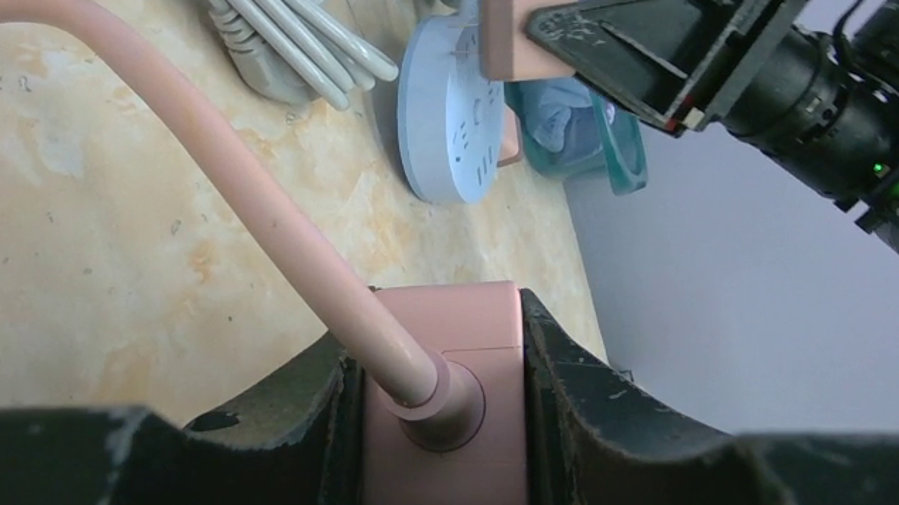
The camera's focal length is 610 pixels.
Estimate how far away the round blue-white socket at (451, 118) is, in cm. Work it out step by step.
Real span ≈ 10.1 cm
Edges: (451, 16), (451, 201)
Apparent span = 201 - 16 = 185 px
Distance = focal length · real span / apparent span = 610 · 10.1 / 185 = 33.3 cm
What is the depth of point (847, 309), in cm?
65.6
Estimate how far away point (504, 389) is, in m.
0.101
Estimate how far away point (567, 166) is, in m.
0.581
